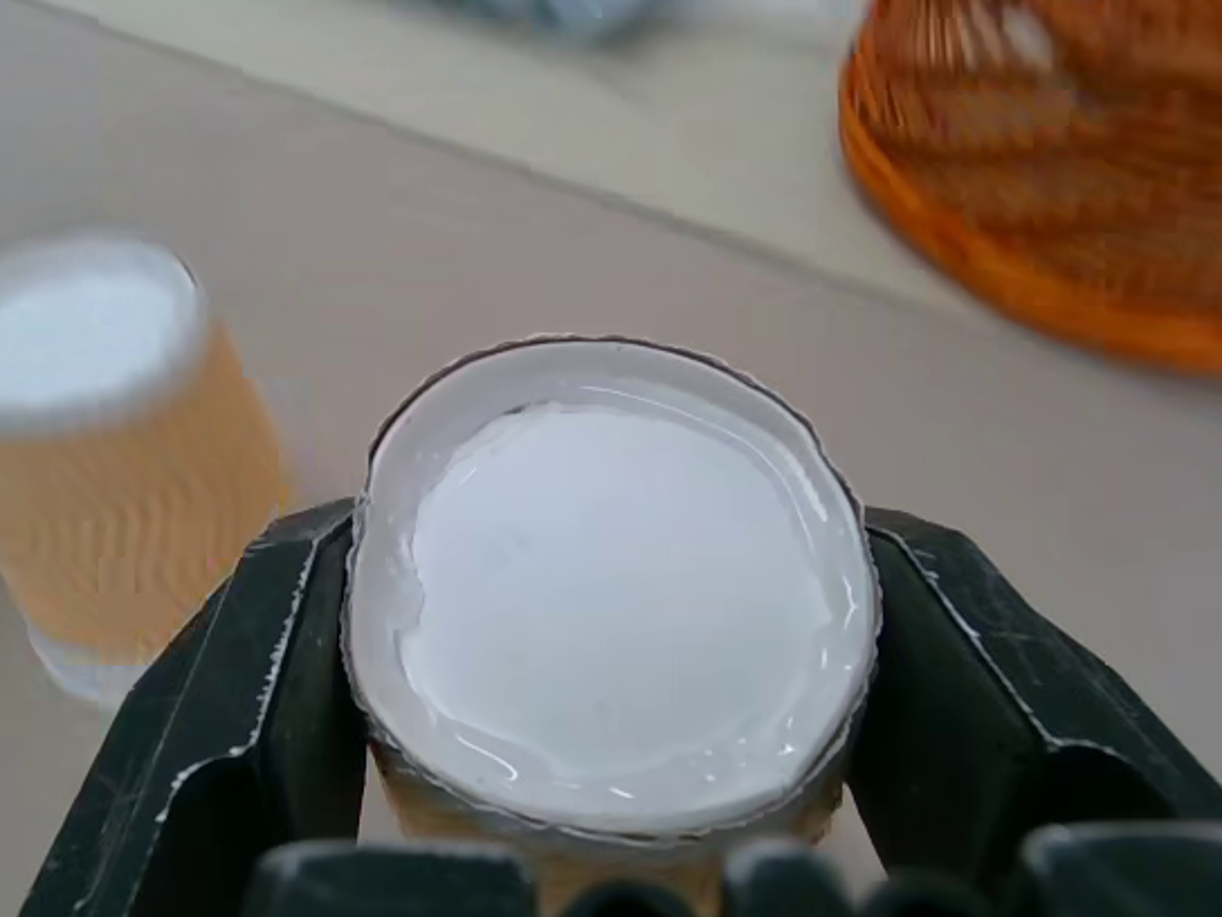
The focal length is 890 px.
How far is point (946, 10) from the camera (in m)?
0.28
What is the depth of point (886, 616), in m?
0.08
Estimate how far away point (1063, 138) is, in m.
0.26
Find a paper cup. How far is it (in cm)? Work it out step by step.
Position in the image: (612, 603)
Edge pixels: (344, 625), (877, 625)
Size in the image = 877 − 344 = 533 px
Real size ≈ 4.6 cm
Distance = focal length × real size / size in the image = 890 × 4.6 / 533 = 7.7 cm
